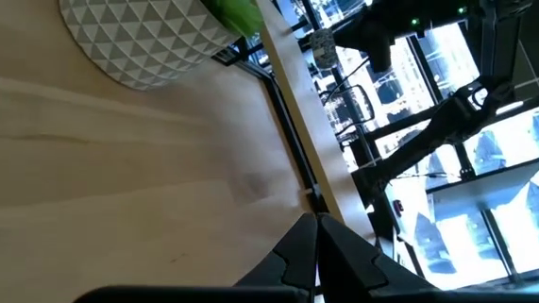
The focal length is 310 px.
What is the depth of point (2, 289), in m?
0.172
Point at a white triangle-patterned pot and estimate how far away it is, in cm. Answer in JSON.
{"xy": [145, 38], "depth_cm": 27.5}
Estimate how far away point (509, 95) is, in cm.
54.7
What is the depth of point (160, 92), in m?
0.376
